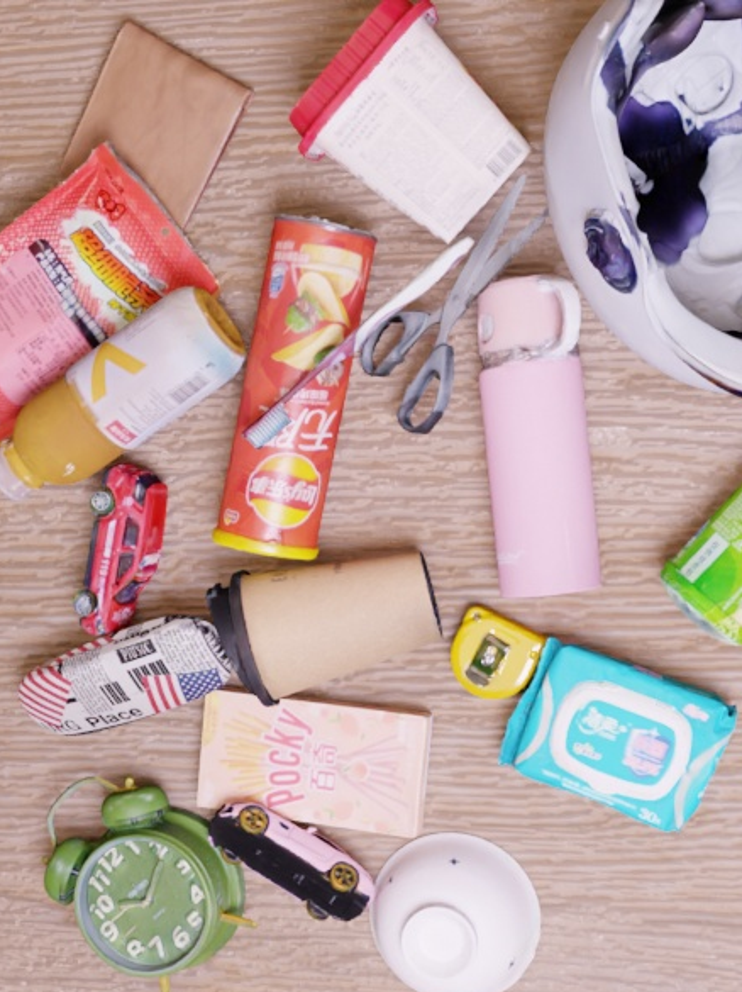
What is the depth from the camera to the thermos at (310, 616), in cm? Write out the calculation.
Opposite edges: (222, 648), (429, 574)
Actual span across the view ≈ 14.4 cm
Span in the image = √((429 - 222)² + (648 - 574)²) = 220 px
Focal length ≈ 1550 px
Depth = focal length · actual span / span in the image = 1550 · 14.4 / 220 = 101.5 cm
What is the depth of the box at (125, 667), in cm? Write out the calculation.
Opposite edges: (24, 709), (219, 639)
Actual span across the view ≈ 14.2 cm
Span in the image = √((219 - 24)² + (709 - 639)²) = 207 px
Depth = focal length · actual span / span in the image = 1550 · 14.2 / 207 = 106.3 cm
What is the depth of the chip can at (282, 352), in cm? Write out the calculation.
Opposite edges: (327, 219), (262, 554)
Actual span across the view ≈ 22.3 cm
Span in the image = √((327 - 262)² + (554 - 219)²) = 341 px
Depth = focal length · actual span / span in the image = 1550 · 22.3 / 341 = 101.4 cm
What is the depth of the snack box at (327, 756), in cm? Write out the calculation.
Opposite edges: (199, 750), (427, 776)
Actual span across the view ≈ 15.7 cm
Span in the image = √((427 - 199)² + (776 - 750)²) = 229 px
Depth = focal length · actual span / span in the image = 1550 · 15.7 / 229 = 106.3 cm
